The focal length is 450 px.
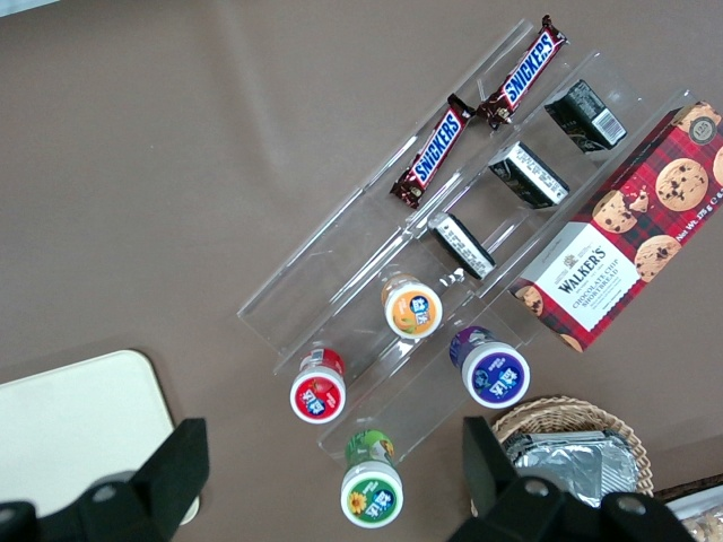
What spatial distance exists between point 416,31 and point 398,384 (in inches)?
17.26

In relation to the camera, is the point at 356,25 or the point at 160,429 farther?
the point at 160,429

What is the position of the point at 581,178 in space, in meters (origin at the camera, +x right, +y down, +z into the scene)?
(0.265, -0.111, 0.560)

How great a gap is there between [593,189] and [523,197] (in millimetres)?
122

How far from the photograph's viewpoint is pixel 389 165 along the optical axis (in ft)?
1.821

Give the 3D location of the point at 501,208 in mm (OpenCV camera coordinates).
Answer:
(169, -76, 573)

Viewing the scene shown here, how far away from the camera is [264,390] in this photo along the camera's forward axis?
1.907 ft

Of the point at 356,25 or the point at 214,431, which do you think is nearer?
the point at 356,25

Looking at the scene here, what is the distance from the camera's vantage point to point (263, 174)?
0.553m

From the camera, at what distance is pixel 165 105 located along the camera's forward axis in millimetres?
538

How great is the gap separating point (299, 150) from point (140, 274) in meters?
0.250

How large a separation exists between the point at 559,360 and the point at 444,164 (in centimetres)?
29.8

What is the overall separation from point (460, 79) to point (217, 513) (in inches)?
25.12

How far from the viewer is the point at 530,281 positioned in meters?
0.408

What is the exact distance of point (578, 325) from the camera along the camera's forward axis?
39.5 cm

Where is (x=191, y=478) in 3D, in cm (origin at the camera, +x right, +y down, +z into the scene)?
(-4.9, 5.9, 12.5)

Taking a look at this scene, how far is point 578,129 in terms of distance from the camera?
0.444 meters

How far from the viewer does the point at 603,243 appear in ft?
1.296

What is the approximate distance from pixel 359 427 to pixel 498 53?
0.486 m

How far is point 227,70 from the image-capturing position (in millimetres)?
538
